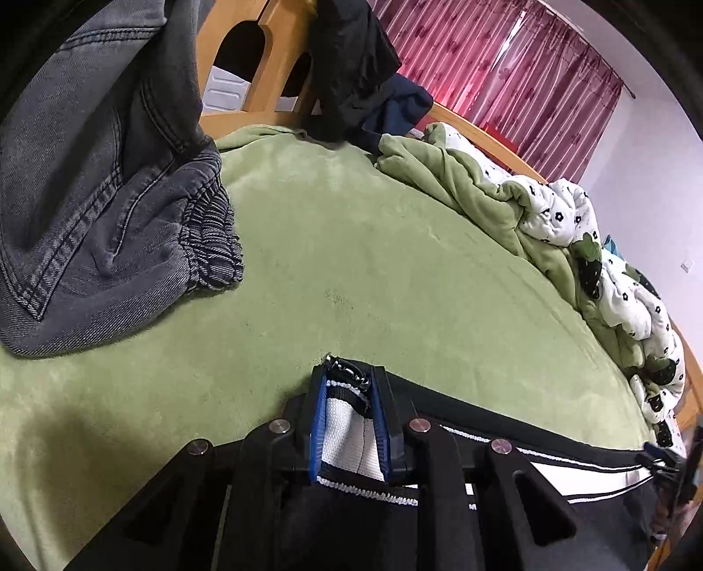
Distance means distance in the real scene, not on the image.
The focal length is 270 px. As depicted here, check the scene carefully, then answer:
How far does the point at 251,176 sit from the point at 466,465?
35.2cm

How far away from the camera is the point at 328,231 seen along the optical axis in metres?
0.272

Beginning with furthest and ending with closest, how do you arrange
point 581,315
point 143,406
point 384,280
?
point 581,315 > point 384,280 > point 143,406

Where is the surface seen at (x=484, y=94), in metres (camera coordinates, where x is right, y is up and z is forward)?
(1.208, 1.838, 1.674)

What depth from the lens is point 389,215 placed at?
0.388 metres

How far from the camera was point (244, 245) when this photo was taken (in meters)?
0.200

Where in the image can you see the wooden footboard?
(268,58)

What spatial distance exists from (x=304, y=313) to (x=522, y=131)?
2.811m

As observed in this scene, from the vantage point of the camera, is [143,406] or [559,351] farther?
[559,351]

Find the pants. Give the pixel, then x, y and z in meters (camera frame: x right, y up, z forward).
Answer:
[347,427], at (-0.001, -0.059, 0.115)

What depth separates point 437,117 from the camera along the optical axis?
753mm

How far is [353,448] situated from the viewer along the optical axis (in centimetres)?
10.9

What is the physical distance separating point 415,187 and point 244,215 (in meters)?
0.514

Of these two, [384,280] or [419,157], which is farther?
[419,157]

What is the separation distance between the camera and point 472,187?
58.5 centimetres

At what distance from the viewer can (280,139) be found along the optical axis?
1.506 feet

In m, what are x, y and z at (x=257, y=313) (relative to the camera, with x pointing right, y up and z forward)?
(-0.057, -0.009, 0.158)

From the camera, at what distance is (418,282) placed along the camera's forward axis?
0.276 meters

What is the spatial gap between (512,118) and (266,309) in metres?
2.780
